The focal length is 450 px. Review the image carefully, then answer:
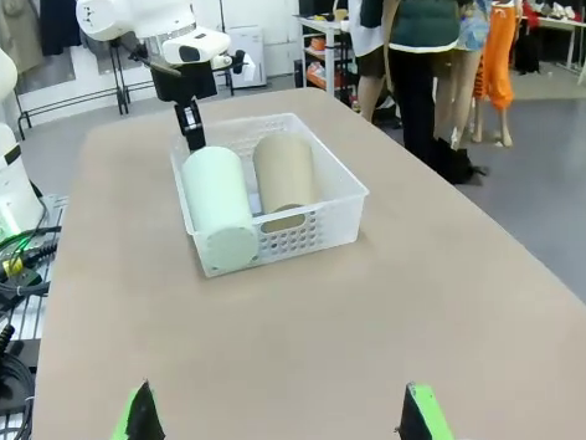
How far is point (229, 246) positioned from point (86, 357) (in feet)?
0.644

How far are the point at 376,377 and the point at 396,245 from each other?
20.7cm

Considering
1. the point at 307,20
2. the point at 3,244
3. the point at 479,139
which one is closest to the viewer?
the point at 3,244

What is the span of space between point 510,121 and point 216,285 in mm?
3445

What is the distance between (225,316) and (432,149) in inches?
86.09

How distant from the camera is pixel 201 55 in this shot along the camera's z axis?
552 millimetres

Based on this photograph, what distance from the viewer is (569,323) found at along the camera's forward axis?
0.418m

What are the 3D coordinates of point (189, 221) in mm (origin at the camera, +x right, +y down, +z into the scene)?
(-114, 1, 485)

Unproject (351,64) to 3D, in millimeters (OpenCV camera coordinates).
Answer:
(416, -1110, 3049)

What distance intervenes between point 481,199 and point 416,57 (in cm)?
86.4

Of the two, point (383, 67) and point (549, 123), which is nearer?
point (383, 67)

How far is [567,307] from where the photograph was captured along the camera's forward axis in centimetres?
43.8

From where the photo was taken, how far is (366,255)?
0.536 m

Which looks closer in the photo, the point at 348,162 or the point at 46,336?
the point at 46,336

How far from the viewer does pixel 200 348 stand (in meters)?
0.424

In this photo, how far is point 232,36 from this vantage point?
380.0 cm

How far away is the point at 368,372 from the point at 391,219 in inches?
10.29

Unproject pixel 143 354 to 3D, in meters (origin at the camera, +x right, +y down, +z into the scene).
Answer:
(-0.151, 0.133, 0.419)

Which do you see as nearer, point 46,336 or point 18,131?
point 46,336

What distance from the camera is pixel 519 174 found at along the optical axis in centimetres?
252.2

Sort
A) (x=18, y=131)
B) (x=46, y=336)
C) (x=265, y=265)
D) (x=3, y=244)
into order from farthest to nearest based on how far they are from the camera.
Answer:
1. (x=18, y=131)
2. (x=3, y=244)
3. (x=265, y=265)
4. (x=46, y=336)

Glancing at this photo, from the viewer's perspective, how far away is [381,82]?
8.046ft

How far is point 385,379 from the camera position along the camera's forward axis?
383 millimetres
